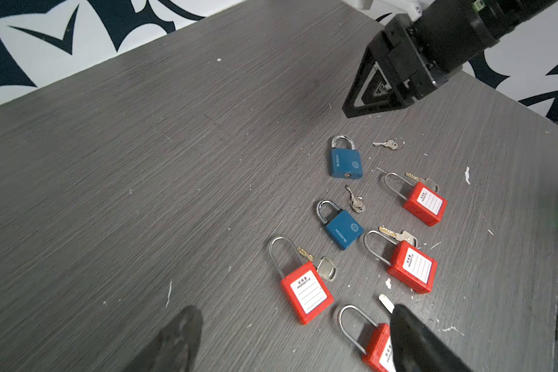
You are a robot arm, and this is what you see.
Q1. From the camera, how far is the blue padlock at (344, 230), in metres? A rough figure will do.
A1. 0.29 m

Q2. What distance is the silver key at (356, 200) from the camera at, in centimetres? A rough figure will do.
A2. 33 cm

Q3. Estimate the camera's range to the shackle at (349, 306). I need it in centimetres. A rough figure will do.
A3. 26 cm

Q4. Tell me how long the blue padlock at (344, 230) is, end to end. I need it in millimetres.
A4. 64 mm

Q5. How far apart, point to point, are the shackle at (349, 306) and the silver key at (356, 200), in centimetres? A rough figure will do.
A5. 13 cm

